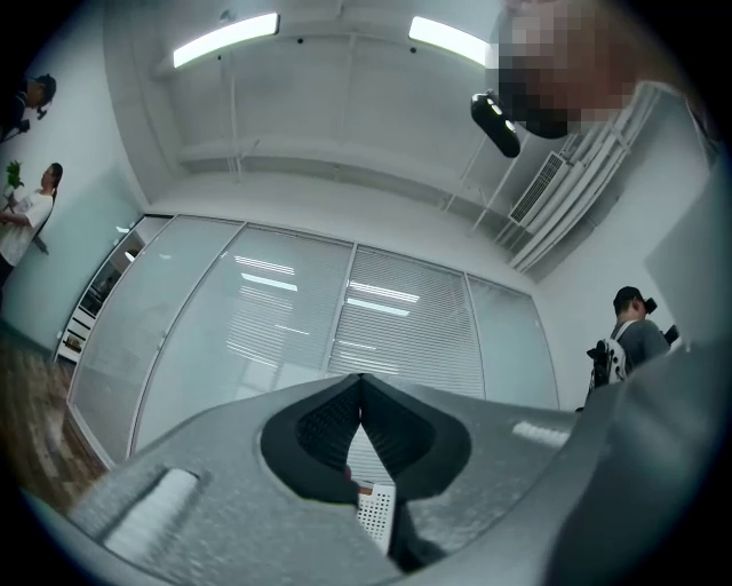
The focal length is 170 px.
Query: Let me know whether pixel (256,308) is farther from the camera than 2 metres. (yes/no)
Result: No.
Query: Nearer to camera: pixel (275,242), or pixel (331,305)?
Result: pixel (331,305)
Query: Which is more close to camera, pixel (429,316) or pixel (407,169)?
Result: pixel (429,316)
